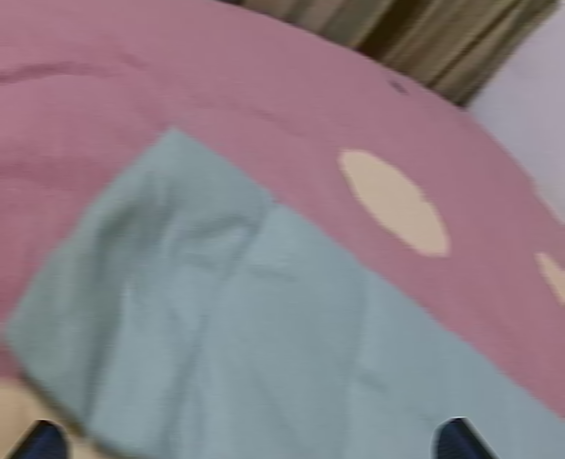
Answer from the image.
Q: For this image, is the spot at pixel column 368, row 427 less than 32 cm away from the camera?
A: Yes.
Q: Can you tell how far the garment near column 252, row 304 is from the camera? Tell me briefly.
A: 15.3 cm, roughly.
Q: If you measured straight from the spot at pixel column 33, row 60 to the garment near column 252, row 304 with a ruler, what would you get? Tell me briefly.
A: About 17.5 cm, straight-line.
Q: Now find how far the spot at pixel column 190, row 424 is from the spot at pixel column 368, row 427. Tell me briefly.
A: approx 6.2 cm
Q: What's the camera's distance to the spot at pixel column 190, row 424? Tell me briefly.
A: Looks like 11.2 cm.
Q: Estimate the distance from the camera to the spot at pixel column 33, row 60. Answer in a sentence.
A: Its depth is about 19.9 cm.
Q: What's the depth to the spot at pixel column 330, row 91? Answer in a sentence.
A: The spot at pixel column 330, row 91 sits about 41.1 cm away.
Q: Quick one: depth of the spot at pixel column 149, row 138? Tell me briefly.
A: Somewhere near 20.4 cm.
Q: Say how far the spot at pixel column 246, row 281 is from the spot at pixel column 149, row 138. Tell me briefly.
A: Best guess: 9.2 cm.
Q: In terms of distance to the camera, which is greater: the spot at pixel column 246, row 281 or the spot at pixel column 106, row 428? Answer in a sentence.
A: I think the spot at pixel column 246, row 281.
